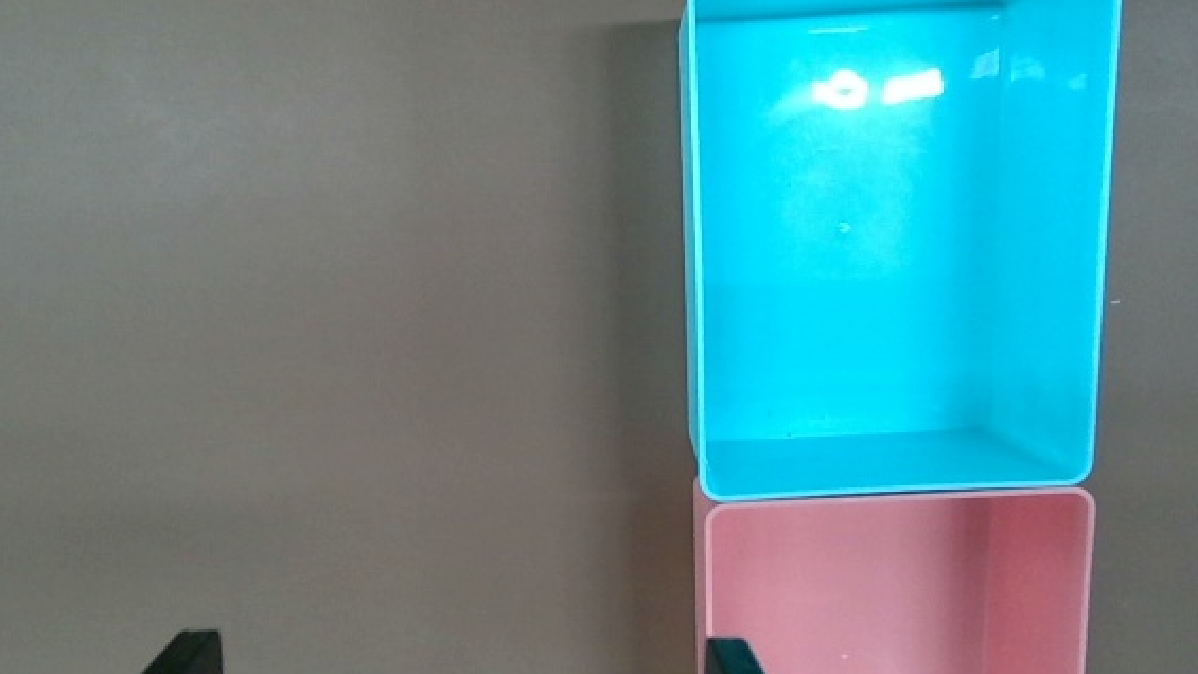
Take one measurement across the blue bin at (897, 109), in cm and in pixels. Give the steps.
Physical size ≈ 24.1 cm
Opposite edges: (686, 222), (1106, 210)
Size in pixels = sqrt((1106 - 686)^2 + (222 - 210)^2) = 420 px
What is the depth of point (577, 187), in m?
0.581
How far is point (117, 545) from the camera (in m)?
0.638
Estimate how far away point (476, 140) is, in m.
0.578
